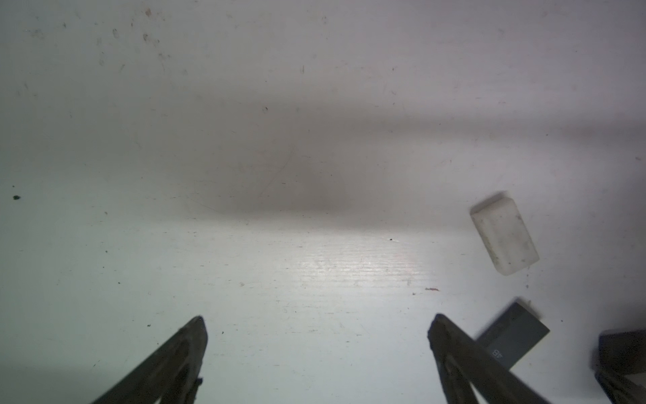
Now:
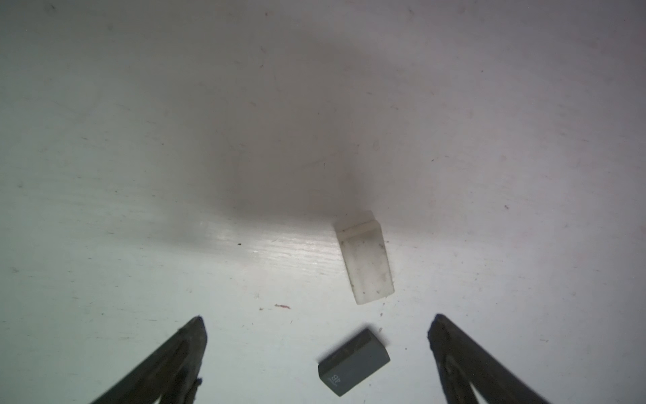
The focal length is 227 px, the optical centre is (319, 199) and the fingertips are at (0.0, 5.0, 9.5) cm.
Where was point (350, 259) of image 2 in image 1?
[491, 234]
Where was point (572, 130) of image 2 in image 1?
out of view
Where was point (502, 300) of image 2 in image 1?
out of view
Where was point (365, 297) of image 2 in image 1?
[511, 267]
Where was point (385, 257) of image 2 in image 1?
[523, 227]
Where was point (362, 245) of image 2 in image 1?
[499, 219]
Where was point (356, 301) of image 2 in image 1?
[502, 273]
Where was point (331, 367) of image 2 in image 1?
[489, 343]
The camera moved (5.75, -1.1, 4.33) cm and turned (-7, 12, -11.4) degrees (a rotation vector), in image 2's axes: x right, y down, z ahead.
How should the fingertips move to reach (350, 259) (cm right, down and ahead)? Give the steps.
Match in image 1: (491, 234)
Lens distortion: small
Without the rotation = (491, 234) rotated by (7, -12, 11.4) degrees = (418, 228)
Parallax in x = 418 - 350 = 68 px
Pixels from centre = 418 - 319 = 99 px
Depth = (focal length * move right - pixels from centre * move ahead) / parallax = (227 * 5.75 - 99 * 4.33) / 68 = (1305.25 - 428.67) / 68 = 876.58 / 68 = 12.9 cm
Right of the camera = (x - centre x) * depth / focal length = (350 - 319) * 12.9 / 227 = 1.8 cm
Down from the camera = (y - centre y) * depth / focal length = (259 - 199) * 12.9 / 227 = 3.4 cm
From the fingertips = (right, down, depth) - fingertips = (1.8, 3.4, 12.9) - (0.0, 5.0, 9.5) = (1.8, -1.6, 3.4) cm
Between the fingers? no
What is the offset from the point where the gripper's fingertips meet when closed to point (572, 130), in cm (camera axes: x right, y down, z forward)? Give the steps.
Match in image 1: out of view, so can't triangulate
Estimated depth: about 12.9 cm
Right of the camera: about 14.4 cm
Down from the camera: about -3.7 cm
From the fingertips = (right, down, depth) - fingertips = (14.4, -3.7, 12.9) - (0.0, 5.0, 9.5) = (14.4, -8.7, 3.4) cm
Between the fingers? no
